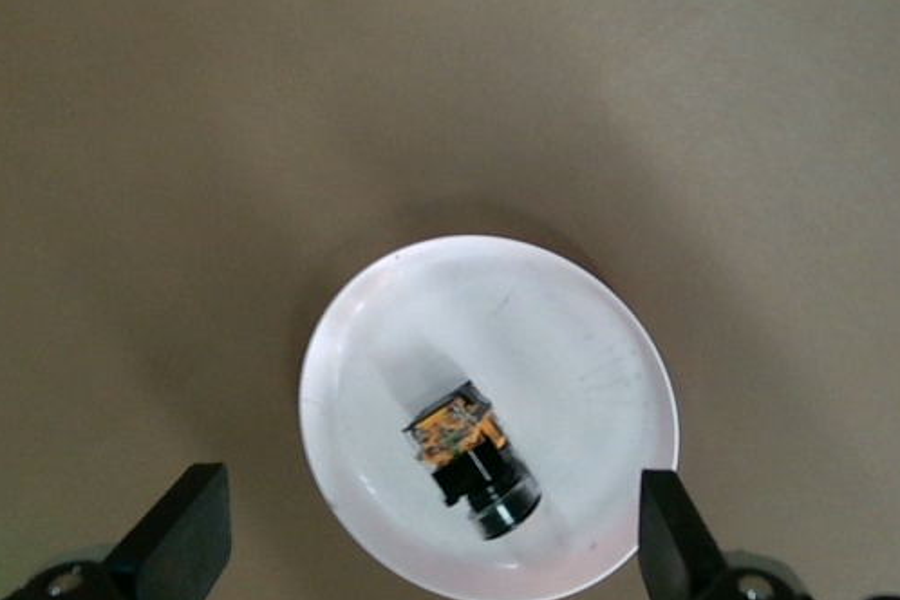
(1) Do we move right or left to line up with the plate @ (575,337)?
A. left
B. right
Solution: B.
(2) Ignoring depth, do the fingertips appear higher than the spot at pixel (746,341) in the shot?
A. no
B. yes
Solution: A.
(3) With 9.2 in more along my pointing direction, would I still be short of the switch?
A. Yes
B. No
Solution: B.
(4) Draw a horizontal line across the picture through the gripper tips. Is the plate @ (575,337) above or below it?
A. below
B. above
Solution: B.
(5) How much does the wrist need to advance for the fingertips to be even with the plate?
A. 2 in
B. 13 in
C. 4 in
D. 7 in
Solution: D.
